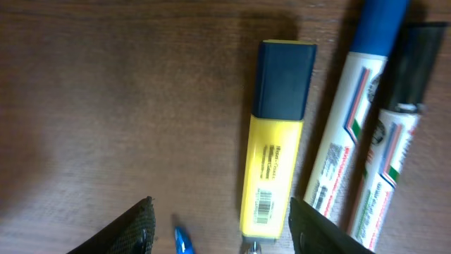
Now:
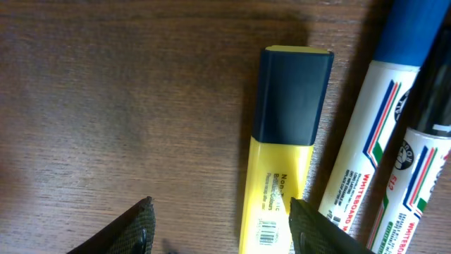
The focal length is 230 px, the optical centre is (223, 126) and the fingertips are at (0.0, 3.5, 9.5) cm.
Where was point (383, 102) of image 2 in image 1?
[358, 85]
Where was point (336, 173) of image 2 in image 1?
[323, 146]
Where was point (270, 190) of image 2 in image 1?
[267, 160]
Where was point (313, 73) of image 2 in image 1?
[300, 61]
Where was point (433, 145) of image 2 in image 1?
[400, 122]
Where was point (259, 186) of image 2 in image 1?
[257, 157]
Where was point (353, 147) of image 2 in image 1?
[335, 124]
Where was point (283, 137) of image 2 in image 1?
[278, 114]
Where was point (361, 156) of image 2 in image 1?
[342, 131]
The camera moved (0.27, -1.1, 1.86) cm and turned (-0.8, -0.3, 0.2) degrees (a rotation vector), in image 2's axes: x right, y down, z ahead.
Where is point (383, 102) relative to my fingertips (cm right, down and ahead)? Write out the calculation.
Match in image 1: (358, 85)
Lens distortion: small
Corrected for the turn = (358, 85) rotated by (0.8, 0.3, -0.2) degrees = (360, 81)
Parallax in x = 360 − 383 = -23 px
Pixels from centre = 360 − 223 = 137 px
Depth = (focal length × move right − pixels from centre × move ahead) ÷ parallax = (230 × 0.27 − 137 × 1.86) ÷ (-23) = (62.1 − 254.82) ÷ (-23) = -192.72 ÷ (-23) = 8.4 cm
Right of the camera = (x − centre x) × depth ÷ focal length = (383 − 223) × 8.4 ÷ 230 = 5.8 cm
Down from the camera = (y − centre y) × depth ÷ focal length = (102 − 126) × 8.4 ÷ 230 = -0.9 cm
From the fingertips = (right, down, depth) − fingertips = (5.8, -0.9, 8.4) − (0.0, 3.5, 9.5) = (5.8, -4.4, -1.1) cm
Between the fingers? no
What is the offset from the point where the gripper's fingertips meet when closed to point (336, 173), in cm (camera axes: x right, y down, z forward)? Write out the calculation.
Match in image 1: (323, 146)
Lens distortion: small
Corrected for the turn = (323, 146) rotated by (0.8, 0.3, -0.2) degrees = (324, 142)
Parallax in y = 142 − 173 = -31 px
Pixels from centre = 142 − 126 = 16 px
Depth = (focal length × move down − pixels from centre × move ahead) ÷ parallax = (230 × (-1.1) − 16 × 1.86) ÷ (-31) = (-253 − 29.76) ÷ (-31) = -282.76 ÷ (-31) = 9.1 cm
Right of the camera = (x − centre x) × depth ÷ focal length = (336 − 223) × 9.1 ÷ 230 = 4.5 cm
Down from the camera = (y − centre y) × depth ÷ focal length = (173 − 126) × 9.1 ÷ 230 = 1.9 cm
From the fingertips = (right, down, depth) − fingertips = (4.5, 1.9, 9.1) − (0.0, 3.5, 9.5) = (4.5, -1.6, -0.4) cm
Between the fingers? maybe
